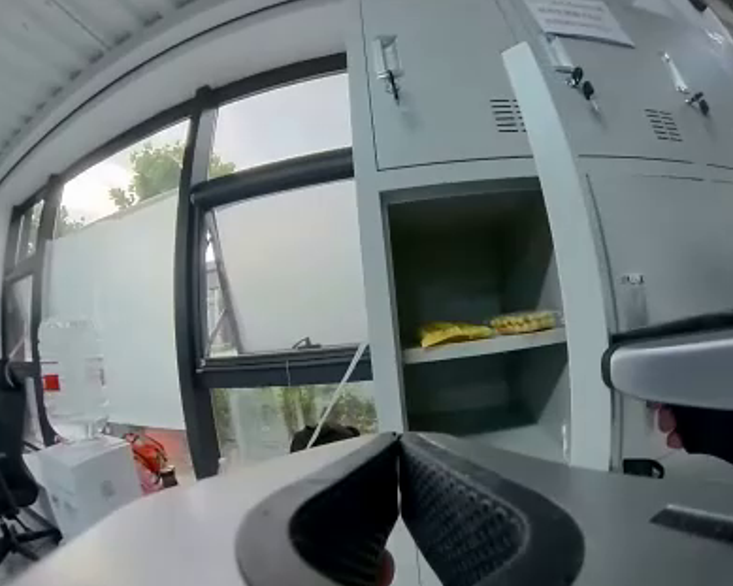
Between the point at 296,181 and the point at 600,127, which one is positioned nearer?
the point at 600,127

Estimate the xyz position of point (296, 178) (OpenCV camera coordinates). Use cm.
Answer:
(-30.4, -49.5, 117.3)

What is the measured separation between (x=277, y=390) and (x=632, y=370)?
128.8cm

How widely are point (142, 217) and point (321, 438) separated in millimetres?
1514

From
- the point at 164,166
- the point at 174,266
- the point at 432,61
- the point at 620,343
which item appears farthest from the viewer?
the point at 164,166

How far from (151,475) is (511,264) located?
1.739m

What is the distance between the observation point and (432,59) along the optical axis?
14.39 inches

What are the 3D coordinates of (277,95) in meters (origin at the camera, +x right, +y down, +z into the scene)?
(-0.478, -1.032, 1.300)

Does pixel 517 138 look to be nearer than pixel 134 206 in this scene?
Yes

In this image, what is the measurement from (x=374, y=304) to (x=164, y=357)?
1429mm

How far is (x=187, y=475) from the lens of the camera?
4.016ft

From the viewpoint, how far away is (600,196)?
30.4 cm

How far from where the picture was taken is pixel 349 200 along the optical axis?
3.950ft

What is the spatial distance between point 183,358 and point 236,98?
136.2 cm

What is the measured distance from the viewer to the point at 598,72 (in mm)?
317

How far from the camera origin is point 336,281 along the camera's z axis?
1.217 m

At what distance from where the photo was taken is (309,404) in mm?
1180

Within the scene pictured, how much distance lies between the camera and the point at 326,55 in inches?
48.59

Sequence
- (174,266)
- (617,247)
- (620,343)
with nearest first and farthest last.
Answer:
1. (620,343)
2. (617,247)
3. (174,266)

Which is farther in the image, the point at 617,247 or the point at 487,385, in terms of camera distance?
the point at 487,385

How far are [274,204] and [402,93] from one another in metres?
1.027

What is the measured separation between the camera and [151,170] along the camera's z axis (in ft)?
4.591

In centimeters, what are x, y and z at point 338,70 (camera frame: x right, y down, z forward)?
(-16.2, -112.5, 123.4)
